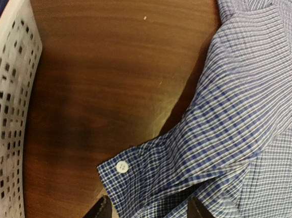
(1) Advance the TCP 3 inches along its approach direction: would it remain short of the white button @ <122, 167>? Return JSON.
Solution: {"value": false}
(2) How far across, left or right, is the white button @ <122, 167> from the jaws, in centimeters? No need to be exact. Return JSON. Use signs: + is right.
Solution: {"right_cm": -3}
